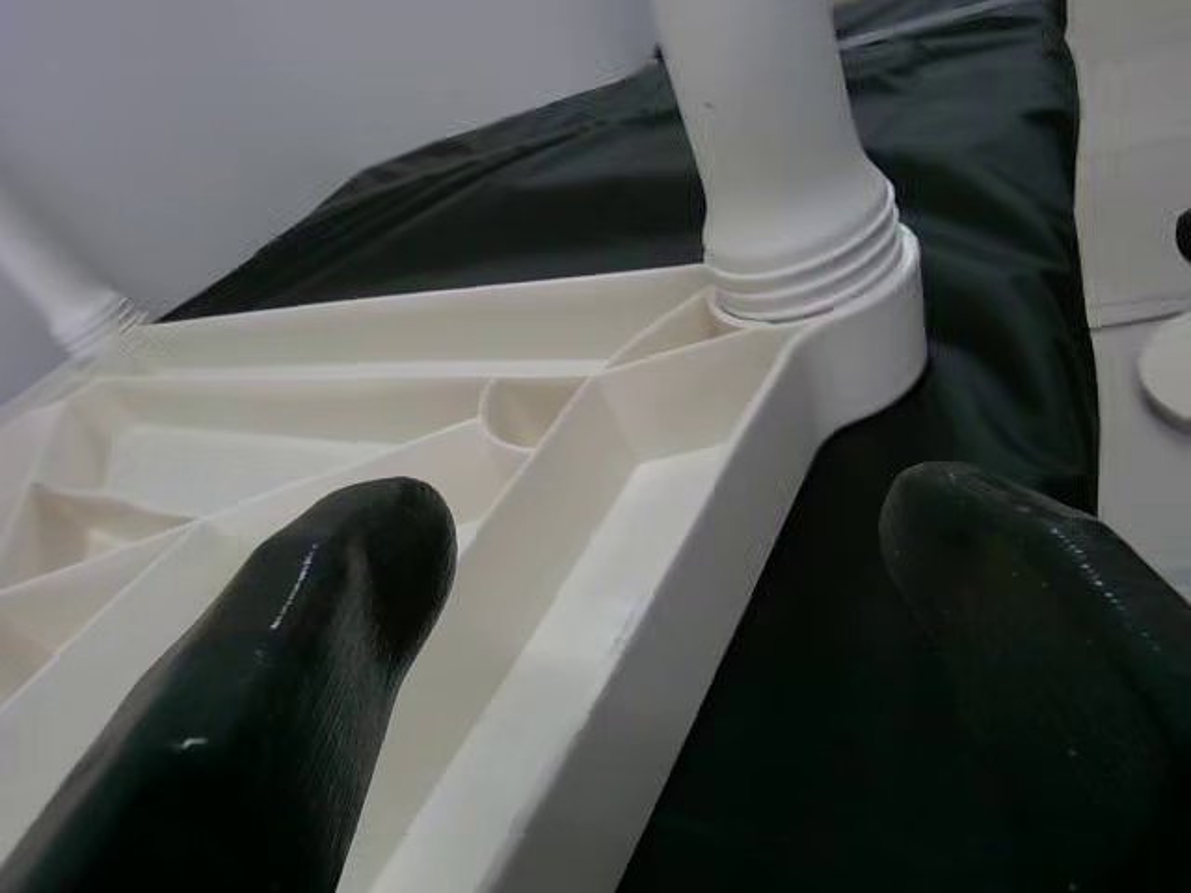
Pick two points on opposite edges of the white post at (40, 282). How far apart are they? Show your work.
True size ≈ 4.2 cm
Edges: (24, 298), (69, 254)
Size in pixels = √((69 − 24)² + (298 − 254)²) = 63 px
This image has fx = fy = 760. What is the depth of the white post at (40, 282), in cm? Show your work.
Depth = focal length × true size / size in pixels = 760 × 4.2 / 63 = 50.7 cm
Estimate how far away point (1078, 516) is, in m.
0.077
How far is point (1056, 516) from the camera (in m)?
0.076
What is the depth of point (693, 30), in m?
0.170
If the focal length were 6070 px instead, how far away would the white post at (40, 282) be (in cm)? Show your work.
Depth = focal length × true size / size in pixels = 6070 × 4.2 / 63 = 404.7 cm
